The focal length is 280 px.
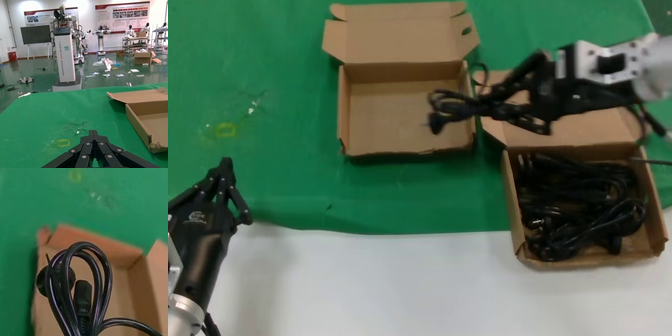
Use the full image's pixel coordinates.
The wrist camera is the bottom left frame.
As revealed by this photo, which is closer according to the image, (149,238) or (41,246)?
(41,246)

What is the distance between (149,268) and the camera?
1.643 ft

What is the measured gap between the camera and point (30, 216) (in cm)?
50.1

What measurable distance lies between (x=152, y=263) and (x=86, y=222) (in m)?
0.155

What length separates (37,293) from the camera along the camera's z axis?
0.374m

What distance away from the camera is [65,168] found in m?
0.638

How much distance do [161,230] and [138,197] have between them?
0.108 meters

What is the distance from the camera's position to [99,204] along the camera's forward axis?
0.626 meters

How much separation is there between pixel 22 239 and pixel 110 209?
251mm

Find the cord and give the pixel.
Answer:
[79, 290]

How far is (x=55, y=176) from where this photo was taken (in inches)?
23.76

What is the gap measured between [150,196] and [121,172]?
3.98 inches

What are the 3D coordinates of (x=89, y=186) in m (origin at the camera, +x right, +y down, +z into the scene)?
(0.012, -0.153, 0.646)

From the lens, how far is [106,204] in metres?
0.636

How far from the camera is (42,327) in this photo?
35.5cm

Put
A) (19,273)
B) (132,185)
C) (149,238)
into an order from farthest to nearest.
(132,185) → (149,238) → (19,273)

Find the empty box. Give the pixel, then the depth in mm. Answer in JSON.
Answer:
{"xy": [131, 290], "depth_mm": 516}

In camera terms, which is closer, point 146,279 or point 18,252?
point 18,252

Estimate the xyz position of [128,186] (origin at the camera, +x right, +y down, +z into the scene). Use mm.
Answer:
(117, -172, 731)
